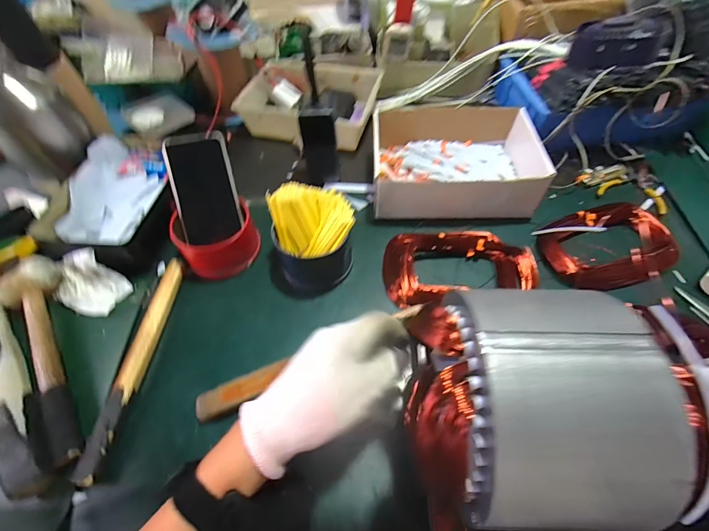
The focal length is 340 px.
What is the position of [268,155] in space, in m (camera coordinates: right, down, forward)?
(-0.161, -0.207, 0.634)

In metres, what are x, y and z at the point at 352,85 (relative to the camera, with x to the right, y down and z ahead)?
(-0.005, -0.363, 0.678)

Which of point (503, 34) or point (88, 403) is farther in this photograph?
point (503, 34)

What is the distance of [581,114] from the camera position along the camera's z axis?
1.735 feet

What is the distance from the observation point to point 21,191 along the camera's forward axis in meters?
0.57

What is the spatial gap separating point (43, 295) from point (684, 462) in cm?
63.3

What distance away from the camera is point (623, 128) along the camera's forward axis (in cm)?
61.3

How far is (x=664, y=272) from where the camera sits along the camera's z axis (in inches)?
17.93

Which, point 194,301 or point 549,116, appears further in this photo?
point 549,116

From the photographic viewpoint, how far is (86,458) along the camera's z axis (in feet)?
1.10

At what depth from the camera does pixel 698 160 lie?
0.58m

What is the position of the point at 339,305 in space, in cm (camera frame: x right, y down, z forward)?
(-2.0, 5.2, 44.6)

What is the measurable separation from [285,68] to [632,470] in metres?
0.77

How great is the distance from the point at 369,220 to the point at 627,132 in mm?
506

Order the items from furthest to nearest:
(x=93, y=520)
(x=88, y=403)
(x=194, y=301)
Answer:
(x=194, y=301) → (x=88, y=403) → (x=93, y=520)

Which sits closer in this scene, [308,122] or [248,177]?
[308,122]

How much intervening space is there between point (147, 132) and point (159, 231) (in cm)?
25.7

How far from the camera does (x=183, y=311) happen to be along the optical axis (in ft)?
1.47

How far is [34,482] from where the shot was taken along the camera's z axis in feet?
1.03

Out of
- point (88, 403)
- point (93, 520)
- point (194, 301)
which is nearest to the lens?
point (93, 520)

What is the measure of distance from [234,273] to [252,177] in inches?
8.44

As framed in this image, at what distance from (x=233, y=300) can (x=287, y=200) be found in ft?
0.51

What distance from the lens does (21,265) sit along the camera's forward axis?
42.3cm
